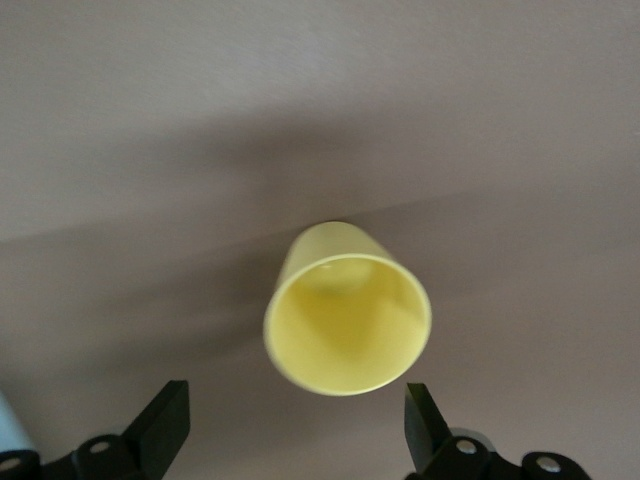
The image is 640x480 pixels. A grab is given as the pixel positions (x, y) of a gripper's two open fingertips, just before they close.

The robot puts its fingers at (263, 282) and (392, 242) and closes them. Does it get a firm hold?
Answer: Yes

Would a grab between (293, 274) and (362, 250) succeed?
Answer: No

